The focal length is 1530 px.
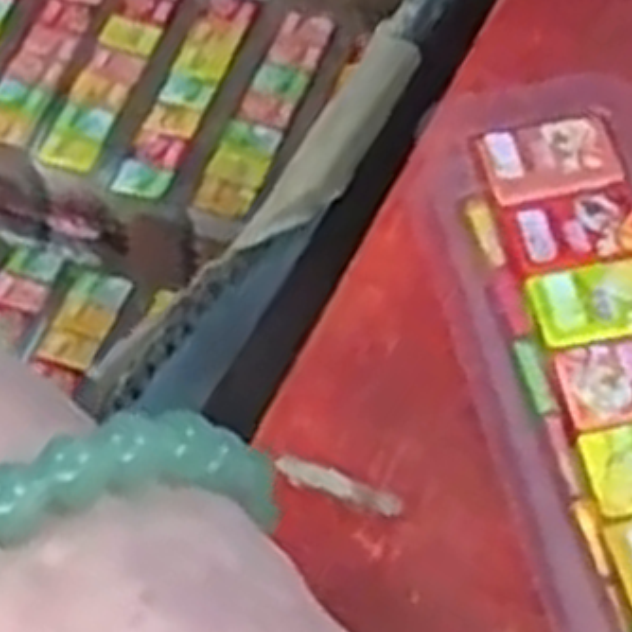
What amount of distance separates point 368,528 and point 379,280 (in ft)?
0.172

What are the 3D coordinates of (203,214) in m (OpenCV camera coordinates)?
(-0.047, -0.043, 0.660)

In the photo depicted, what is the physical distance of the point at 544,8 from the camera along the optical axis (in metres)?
0.337

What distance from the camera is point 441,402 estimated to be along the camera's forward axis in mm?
279

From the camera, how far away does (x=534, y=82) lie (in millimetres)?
321

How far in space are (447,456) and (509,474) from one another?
1.2 centimetres

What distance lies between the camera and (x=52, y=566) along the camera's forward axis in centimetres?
19.9

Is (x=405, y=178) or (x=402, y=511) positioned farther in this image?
(x=405, y=178)

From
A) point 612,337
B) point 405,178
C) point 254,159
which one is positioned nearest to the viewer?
point 612,337

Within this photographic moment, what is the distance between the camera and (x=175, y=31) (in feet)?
2.360

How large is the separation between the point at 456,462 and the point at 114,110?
0.459 metres

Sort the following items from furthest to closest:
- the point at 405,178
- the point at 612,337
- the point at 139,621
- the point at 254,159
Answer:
the point at 254,159 → the point at 405,178 → the point at 612,337 → the point at 139,621

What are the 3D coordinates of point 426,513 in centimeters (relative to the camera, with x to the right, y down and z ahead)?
(2.0, 3.5, 27.0)

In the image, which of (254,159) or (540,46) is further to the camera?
(254,159)

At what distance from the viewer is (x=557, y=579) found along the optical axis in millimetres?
257

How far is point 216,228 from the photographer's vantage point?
2.159 ft

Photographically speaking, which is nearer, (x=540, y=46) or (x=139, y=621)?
(x=139, y=621)

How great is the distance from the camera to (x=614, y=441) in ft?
0.840

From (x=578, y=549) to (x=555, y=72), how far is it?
11.3cm

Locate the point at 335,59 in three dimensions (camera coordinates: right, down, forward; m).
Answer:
(0.009, -0.117, 0.703)

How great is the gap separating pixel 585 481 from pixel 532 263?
4.5cm

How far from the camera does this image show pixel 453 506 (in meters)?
0.269

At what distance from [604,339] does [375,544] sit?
0.178 feet
